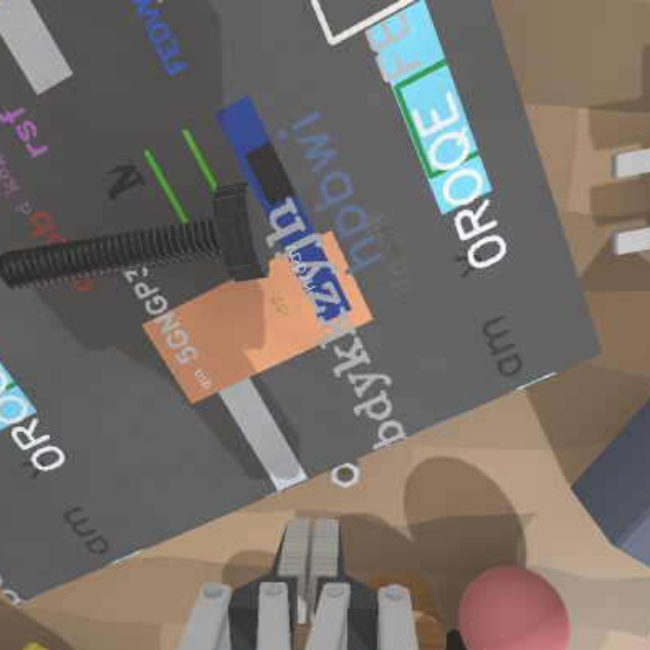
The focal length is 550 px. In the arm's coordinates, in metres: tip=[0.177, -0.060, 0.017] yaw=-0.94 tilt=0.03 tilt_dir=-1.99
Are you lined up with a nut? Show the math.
Nut: at (346, 478)
Where the gripper would land: (318, 485)
Gap right in the picture: about 0.011 m
Gap up in the picture: about 0.005 m
Picture right, in the arm's axes = (cos(yaw), sin(yaw)) = (cos(-0.94), sin(-0.94)) = (0.590, -0.808)
Picture up, in the arm's axes = (-sin(yaw), cos(yaw)) = (0.808, 0.590)
Move = gap right * picture right + gap up * picture up = 0.011 * (0.590, -0.808) + 0.005 * (0.808, 0.590) = (0.011, -0.006) m
Target = tip + move = (0.177, -0.060) + (0.011, -0.006) = (0.188, -0.066) m
Distance to move = sqrt(0.011^2 + (-0.006)^2) = 0.013 m
Lined up (within 0.02 m)? 0.013 < 0.02, so yes
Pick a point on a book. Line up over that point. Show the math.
Book: at (181, 356)
Where the gripper would land: (318, 485)
Gap right in the picture: about -0.040 m
Gap up in the picture: about 0.055 m
Picture right, in the arm's axes = (cos(yaw), sin(yaw)) = (cos(-0.94), sin(-0.94)) = (0.590, -0.808)
Picture up, in the arm's axes = (-sin(yaw), cos(yaw)) = (0.808, 0.590)
Move = gap right * picture right + gap up * picture up = -0.040 * (0.590, -0.808) + 0.055 * (0.808, 0.590) = (0.021, 0.065) m
Target = tip + move = (0.177, -0.060) + (0.021, 0.065) = (0.198, 0.005) m
Distance to move = sqrt(0.021^2 + 0.065^2) = 0.068 m
Lined up to begin with (within 0.02 m)? 0.068 >= 0.02, so no
